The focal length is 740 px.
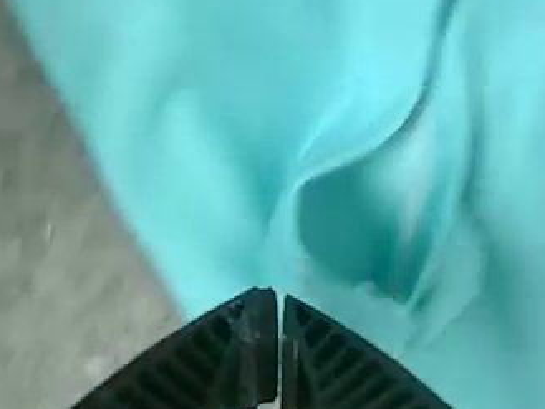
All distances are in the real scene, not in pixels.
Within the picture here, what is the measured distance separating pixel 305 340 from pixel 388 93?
7.9 cm

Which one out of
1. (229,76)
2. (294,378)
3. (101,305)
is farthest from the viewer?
(101,305)

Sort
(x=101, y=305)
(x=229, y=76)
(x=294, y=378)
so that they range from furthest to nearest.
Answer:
(x=101, y=305) > (x=229, y=76) > (x=294, y=378)

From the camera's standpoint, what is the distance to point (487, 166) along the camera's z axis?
0.192 m

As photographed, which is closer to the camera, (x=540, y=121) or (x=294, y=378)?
(x=294, y=378)

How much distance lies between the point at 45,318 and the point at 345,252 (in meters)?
0.081

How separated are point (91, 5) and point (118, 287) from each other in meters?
0.071

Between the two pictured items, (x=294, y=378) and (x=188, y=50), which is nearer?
(x=294, y=378)

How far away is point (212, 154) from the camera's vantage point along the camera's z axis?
7.00 inches

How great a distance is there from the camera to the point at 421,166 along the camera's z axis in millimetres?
183

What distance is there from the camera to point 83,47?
182 millimetres

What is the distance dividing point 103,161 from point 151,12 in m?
0.039

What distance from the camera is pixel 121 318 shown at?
0.661ft

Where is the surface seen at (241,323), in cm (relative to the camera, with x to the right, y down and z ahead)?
(-0.5, 1.9, 12.2)

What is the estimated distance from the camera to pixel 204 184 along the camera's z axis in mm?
179

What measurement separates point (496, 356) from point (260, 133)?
0.090m

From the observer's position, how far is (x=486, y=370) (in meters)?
0.202

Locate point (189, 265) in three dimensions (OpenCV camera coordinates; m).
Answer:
(-0.020, 0.015, 0.187)

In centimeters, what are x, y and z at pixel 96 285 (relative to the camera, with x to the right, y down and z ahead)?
(-4.5, 2.1, 19.9)

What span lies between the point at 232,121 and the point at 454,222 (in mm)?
62

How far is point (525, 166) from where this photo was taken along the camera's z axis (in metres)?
0.192

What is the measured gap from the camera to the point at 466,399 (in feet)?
0.666

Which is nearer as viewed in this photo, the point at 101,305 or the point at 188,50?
the point at 188,50
